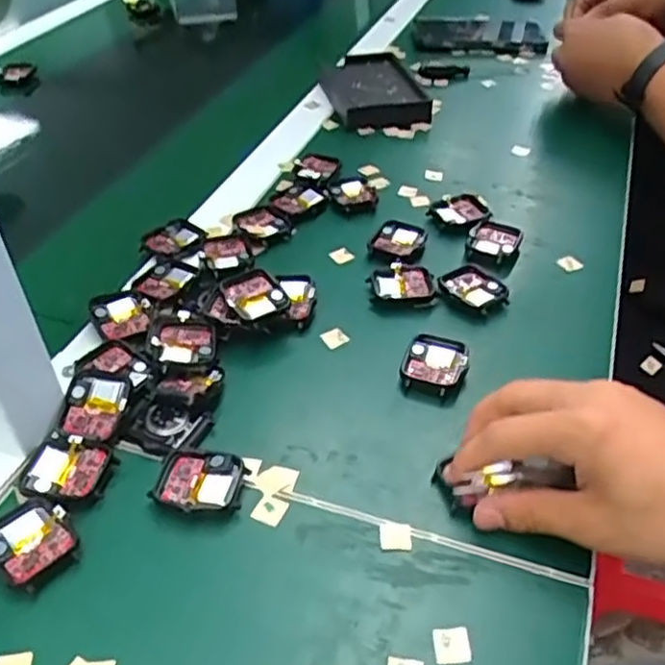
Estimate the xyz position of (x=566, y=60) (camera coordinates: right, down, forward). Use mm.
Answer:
(243, -283, 725)

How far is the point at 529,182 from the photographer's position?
631mm

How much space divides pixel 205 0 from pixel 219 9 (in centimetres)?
4.1

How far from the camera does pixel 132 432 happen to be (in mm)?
399

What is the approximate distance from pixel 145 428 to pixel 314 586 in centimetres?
13.4

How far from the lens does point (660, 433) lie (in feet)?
1.03

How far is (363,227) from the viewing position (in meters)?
0.56

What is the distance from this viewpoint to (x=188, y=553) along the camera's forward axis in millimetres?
344

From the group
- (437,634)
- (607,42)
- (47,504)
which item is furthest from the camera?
(607,42)

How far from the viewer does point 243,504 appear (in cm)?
36.6

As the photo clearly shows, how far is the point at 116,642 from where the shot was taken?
31.3 centimetres

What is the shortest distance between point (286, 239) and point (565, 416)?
0.29m

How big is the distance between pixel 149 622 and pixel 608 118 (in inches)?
24.95

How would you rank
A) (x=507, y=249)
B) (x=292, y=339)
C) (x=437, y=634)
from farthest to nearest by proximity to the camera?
(x=507, y=249) > (x=292, y=339) > (x=437, y=634)

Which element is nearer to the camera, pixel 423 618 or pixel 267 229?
pixel 423 618

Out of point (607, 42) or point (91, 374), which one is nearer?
point (91, 374)

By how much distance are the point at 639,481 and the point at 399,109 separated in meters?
0.50

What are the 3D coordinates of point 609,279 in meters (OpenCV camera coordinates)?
(0.216, -0.041, 0.540)

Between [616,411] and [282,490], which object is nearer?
[616,411]

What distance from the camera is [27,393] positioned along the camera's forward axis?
1.233 ft

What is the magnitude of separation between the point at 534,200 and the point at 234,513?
15.76 inches

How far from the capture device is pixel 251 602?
1.077ft

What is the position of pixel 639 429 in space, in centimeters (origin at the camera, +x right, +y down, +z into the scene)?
(14.0, 4.4, 31.5)
